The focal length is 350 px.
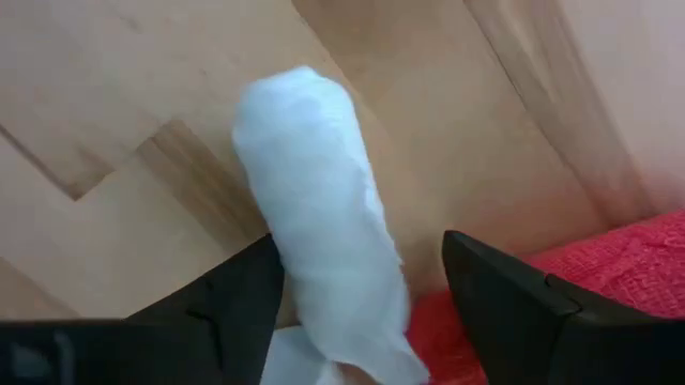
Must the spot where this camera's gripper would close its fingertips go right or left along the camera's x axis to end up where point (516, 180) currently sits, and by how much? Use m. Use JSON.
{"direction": "right", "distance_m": 0.044}

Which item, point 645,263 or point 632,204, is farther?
point 632,204

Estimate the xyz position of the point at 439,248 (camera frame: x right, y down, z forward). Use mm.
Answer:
(32, 18, 114)

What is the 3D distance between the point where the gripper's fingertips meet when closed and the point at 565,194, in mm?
63

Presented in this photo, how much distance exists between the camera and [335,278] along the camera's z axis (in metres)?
0.09

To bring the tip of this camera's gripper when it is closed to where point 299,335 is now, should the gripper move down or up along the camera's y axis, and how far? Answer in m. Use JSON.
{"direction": "down", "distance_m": 0.027}

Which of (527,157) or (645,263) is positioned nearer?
(645,263)

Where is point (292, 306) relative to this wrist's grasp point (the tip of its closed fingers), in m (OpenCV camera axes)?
(-0.027, 0.019, 0.005)

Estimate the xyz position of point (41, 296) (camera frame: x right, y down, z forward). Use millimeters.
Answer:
(-99, 34, 113)

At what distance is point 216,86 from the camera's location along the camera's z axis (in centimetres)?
9.5

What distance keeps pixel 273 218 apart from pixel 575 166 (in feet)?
0.30

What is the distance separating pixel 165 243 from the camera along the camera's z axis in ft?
0.36

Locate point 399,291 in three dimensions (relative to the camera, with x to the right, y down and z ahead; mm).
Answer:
(16, 27, 96)

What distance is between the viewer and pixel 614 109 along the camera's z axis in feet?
0.33

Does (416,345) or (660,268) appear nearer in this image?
(660,268)

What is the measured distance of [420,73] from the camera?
97mm

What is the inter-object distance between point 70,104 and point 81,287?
0.06 metres

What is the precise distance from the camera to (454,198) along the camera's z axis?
0.11 m

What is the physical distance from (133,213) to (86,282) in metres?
0.03

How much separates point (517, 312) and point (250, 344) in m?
0.06

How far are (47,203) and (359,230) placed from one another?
3.72 inches

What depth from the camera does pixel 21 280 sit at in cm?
11.1

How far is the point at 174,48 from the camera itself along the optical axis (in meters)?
0.09

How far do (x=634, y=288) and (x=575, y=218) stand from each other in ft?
0.11

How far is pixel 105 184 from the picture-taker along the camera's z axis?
10.3 cm
